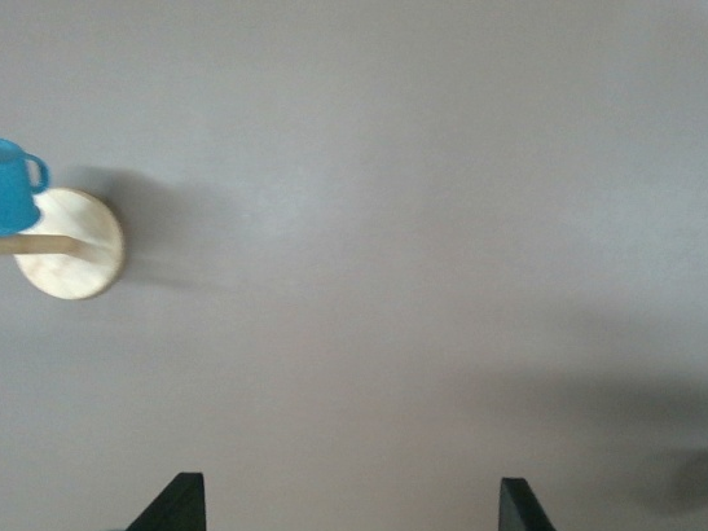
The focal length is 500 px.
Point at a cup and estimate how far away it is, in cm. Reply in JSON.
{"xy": [1, 207], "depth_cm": 45.6}
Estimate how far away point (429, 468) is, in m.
0.608
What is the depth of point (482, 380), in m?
0.590
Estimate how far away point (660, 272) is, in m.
0.561
